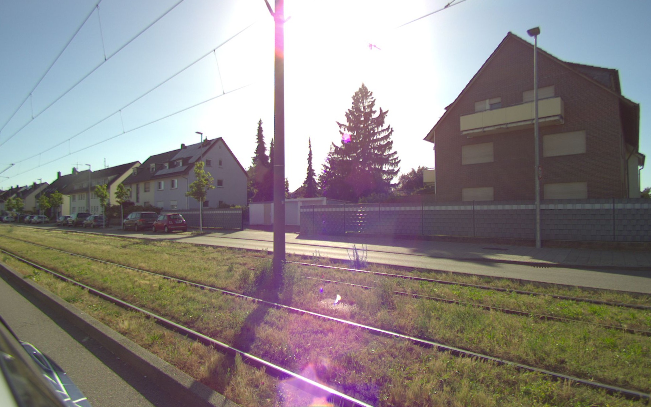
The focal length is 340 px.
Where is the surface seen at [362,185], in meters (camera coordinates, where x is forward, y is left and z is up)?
(43.24, -5.45, 2.14)

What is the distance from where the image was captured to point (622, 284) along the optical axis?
24.5 feet

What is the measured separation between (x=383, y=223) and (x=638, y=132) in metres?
17.9

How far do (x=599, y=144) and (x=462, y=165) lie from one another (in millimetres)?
7028

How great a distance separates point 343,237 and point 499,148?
11.0 m

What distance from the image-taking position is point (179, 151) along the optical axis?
55.0 metres

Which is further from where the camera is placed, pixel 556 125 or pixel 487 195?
pixel 487 195

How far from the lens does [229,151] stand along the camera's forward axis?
48.6 meters

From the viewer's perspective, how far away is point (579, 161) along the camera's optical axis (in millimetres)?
18090

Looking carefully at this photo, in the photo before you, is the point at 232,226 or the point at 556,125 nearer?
the point at 556,125

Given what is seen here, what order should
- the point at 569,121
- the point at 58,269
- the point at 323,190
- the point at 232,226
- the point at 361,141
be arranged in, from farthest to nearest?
1. the point at 323,190
2. the point at 361,141
3. the point at 232,226
4. the point at 569,121
5. the point at 58,269

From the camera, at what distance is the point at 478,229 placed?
15595 mm

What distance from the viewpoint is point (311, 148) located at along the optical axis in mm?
51791

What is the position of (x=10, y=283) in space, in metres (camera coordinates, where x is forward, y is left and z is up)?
(7.33, 6.71, -1.70)

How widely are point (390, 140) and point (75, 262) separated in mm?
39247

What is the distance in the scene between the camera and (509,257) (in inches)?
467

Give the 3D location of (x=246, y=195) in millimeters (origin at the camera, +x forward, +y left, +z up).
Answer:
(50974, 11150, 991)

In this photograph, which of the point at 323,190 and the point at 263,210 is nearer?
the point at 263,210

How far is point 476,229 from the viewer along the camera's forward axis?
15647 millimetres

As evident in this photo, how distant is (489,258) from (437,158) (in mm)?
12853

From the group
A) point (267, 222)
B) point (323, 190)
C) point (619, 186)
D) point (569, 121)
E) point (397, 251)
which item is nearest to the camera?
point (397, 251)

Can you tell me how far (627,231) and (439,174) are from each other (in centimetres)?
1155

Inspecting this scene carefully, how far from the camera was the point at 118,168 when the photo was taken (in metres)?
71.2
